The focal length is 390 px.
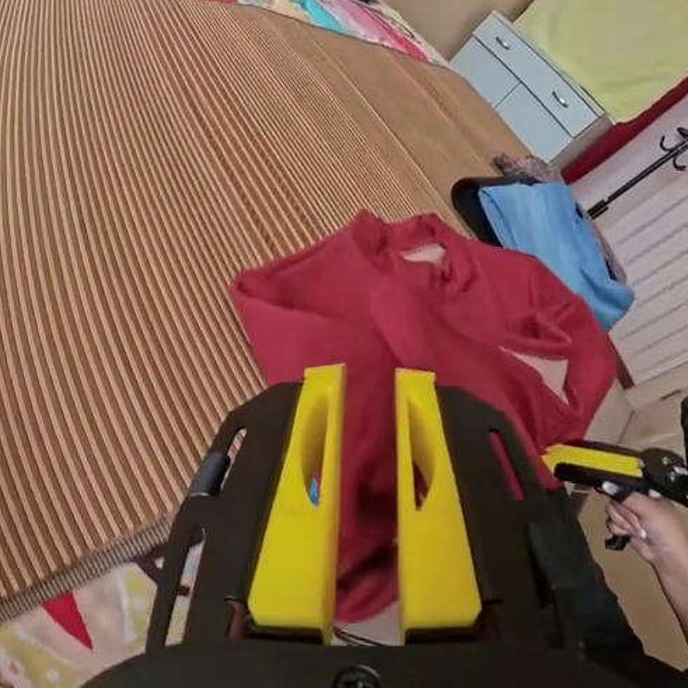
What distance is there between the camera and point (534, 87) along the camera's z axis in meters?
2.006

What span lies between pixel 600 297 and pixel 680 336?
7.891 ft

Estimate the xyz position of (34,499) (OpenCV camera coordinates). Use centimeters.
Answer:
(-20.6, 9.5, 20.1)

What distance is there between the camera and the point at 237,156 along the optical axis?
0.475 metres

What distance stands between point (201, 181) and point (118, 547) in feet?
1.248

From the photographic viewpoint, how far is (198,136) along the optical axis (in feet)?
1.512

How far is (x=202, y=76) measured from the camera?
1.724 ft

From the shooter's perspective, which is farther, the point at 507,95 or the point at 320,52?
the point at 507,95

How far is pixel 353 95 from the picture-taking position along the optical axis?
29.52 inches

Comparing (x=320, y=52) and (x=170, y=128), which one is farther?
(x=320, y=52)

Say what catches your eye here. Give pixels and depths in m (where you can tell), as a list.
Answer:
- dresser (530,86): 2.018 m
- red shirt (428,310)
- brown striped mat (4,252)
- blue garment (551,233): 0.681 m

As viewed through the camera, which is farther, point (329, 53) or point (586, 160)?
point (586, 160)

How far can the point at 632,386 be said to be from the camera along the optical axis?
8.619ft

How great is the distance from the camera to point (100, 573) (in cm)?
20.4

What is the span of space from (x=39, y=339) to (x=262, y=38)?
784 mm

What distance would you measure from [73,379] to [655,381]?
3.370m

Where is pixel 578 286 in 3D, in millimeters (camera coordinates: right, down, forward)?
(434, -116, 657)

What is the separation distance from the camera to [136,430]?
267 mm
